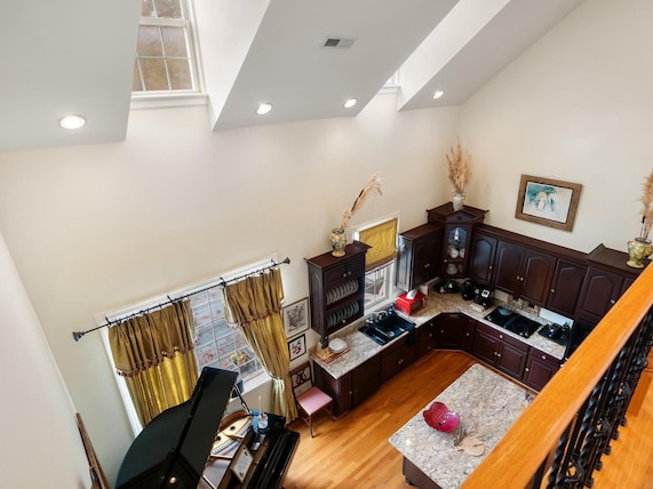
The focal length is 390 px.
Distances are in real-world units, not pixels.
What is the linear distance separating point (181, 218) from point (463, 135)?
4.50 meters

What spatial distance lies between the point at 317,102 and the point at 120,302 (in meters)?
2.70

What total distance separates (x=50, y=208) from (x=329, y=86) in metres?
2.61

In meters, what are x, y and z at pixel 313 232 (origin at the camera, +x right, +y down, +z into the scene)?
(-0.15, -0.15, 4.90)

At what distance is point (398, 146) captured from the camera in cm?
545

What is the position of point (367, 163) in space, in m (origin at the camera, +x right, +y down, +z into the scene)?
(0.55, -1.07, 5.17)

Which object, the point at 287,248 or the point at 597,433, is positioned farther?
the point at 287,248

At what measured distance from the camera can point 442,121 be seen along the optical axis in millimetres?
5875

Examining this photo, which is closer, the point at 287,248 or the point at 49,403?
the point at 49,403

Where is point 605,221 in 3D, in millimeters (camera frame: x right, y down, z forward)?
(3584, -300, 4880)

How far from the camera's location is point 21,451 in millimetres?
1159

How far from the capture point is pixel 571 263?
5.07 meters

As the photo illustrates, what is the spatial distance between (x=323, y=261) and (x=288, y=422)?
7.46ft

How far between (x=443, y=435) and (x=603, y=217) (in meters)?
3.40

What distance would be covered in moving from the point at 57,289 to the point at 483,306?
5.59 m

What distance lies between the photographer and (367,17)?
2973 mm

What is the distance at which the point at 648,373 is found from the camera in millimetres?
1797

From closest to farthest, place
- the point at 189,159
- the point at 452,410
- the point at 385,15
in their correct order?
the point at 385,15 < the point at 189,159 < the point at 452,410

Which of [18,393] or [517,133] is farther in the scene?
[517,133]

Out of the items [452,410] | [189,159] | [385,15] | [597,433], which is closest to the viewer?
[597,433]

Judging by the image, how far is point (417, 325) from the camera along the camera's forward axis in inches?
236

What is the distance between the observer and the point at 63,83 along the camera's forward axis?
237 cm

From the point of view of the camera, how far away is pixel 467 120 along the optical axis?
19.6 ft
